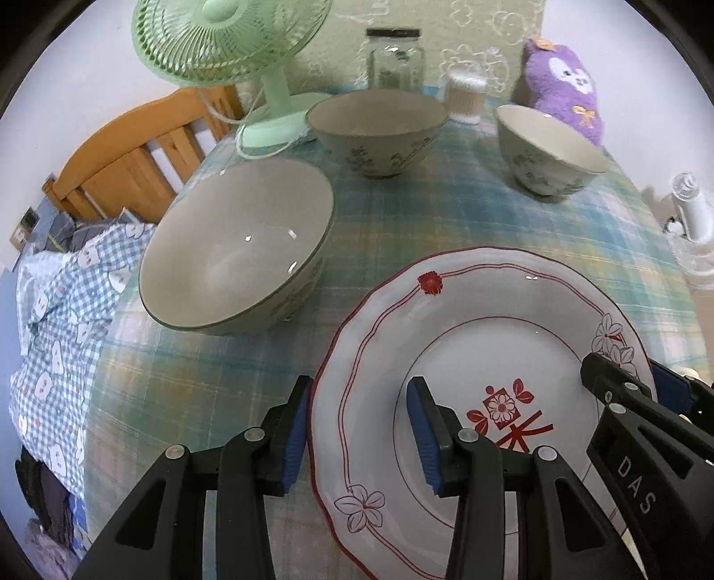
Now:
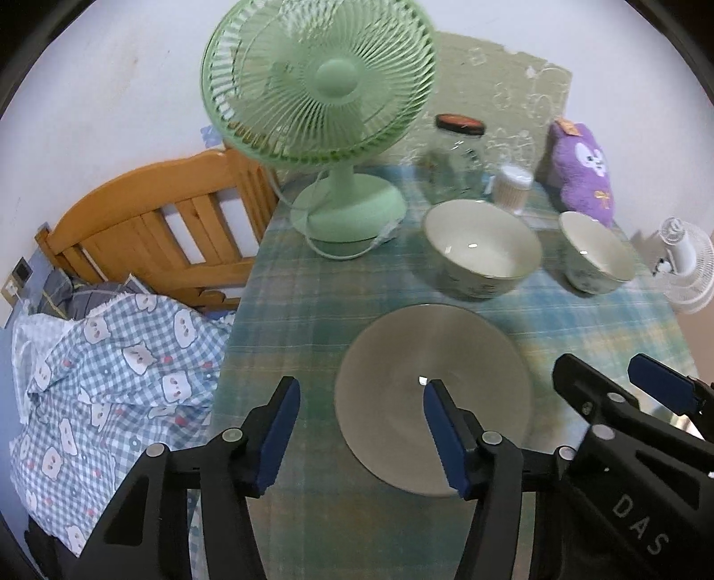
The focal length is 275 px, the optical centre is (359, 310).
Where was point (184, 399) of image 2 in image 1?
hidden
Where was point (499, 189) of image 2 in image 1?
[449, 95]
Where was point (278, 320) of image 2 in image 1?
hidden
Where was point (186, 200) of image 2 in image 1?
[165, 134]
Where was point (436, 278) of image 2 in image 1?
[341, 166]
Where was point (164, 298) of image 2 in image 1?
[151, 225]
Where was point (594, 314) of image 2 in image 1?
[551, 221]
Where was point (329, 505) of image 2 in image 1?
[167, 367]
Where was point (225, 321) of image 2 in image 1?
hidden
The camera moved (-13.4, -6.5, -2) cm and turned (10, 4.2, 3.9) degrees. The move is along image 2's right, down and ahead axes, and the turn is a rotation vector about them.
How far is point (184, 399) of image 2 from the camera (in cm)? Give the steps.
In image 1: hidden, so can't triangulate
Depth ≈ 43.8 cm
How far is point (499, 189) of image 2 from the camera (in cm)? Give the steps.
In image 1: (449, 95)
Lens distortion: too large to triangulate
Depth ≈ 35.6 cm
